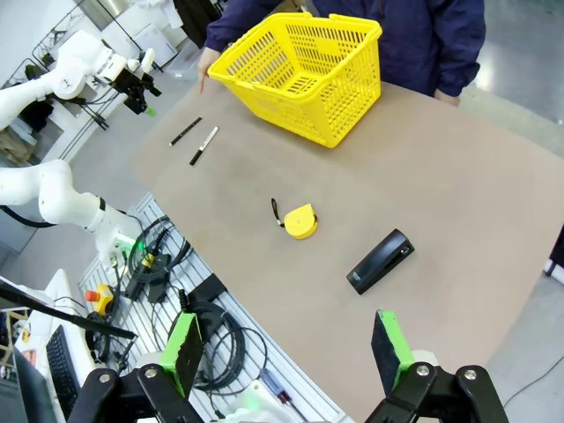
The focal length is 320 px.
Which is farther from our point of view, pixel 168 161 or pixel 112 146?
pixel 112 146

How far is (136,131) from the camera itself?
9.893ft

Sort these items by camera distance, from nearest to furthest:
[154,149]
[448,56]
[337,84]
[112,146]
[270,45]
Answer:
[337,84], [448,56], [270,45], [154,149], [112,146]

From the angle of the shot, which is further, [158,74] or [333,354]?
[158,74]

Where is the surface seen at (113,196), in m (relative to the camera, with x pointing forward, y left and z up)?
(2.612, 1.529, 0.196)

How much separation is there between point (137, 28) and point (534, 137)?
4284 mm

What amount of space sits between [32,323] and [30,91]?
101.2 cm

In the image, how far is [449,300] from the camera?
43.5 cm

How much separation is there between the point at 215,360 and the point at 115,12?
4.165 metres

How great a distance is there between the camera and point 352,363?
1.492 ft

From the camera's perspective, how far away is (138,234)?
102.3 cm

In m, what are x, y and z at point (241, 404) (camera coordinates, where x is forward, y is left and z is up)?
(0.618, 0.089, -0.408)

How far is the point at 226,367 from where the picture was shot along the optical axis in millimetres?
696

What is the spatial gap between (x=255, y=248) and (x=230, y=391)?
0.346 m

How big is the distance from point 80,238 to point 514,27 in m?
4.271

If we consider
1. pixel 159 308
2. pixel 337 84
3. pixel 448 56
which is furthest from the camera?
pixel 159 308

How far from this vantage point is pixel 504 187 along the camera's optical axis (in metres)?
0.470

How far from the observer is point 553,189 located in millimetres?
421

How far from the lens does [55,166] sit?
766mm

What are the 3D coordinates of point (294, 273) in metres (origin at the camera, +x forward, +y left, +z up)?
(0.574, -0.022, -0.100)

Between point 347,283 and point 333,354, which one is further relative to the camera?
point 347,283

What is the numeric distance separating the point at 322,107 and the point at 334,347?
41.0 cm

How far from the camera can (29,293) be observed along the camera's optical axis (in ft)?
2.942
